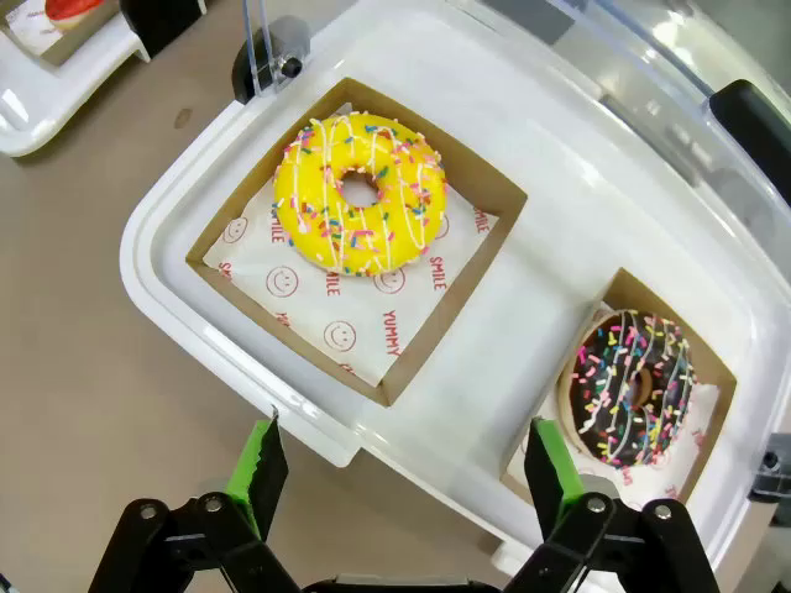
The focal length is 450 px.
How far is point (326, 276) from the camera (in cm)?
24.4
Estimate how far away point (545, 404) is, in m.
0.248
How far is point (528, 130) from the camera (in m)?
0.282
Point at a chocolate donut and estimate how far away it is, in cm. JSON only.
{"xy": [627, 382], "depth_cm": 22.0}
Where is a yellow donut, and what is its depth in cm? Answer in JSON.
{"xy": [347, 240], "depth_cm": 22.0}
